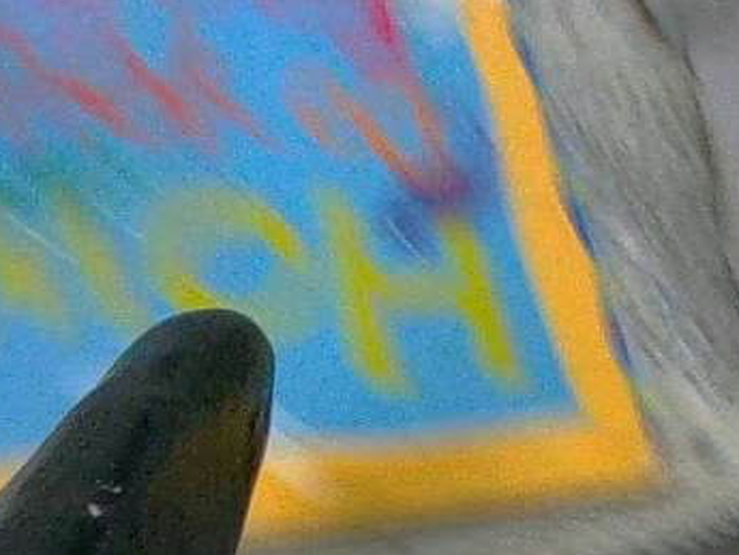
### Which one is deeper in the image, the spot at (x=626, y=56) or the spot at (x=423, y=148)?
spot at (x=626, y=56)

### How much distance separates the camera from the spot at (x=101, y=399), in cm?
8

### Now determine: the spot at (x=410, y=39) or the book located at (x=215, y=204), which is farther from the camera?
spot at (x=410, y=39)

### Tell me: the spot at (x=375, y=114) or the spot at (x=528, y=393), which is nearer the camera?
spot at (x=528, y=393)

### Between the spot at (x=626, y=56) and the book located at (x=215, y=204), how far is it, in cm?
15

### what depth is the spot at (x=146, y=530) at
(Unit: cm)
7

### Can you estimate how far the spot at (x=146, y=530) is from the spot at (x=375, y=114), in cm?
17

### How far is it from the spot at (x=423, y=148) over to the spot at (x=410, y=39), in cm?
4

